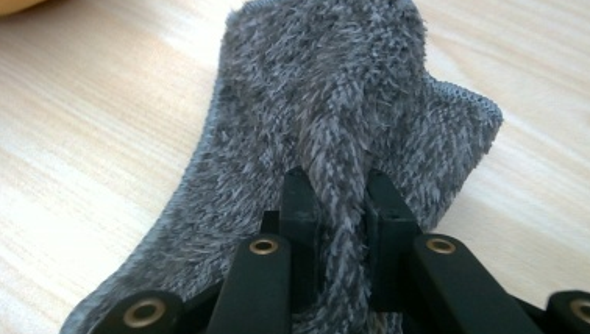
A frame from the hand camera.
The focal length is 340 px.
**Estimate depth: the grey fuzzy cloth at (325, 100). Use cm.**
9.0 centimetres

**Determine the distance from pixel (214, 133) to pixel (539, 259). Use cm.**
13.9 centimetres

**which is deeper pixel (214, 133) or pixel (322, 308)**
Pixel (214, 133)

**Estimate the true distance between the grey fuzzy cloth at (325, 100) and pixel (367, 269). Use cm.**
4.4 centimetres

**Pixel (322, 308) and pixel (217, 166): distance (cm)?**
6.2 centimetres

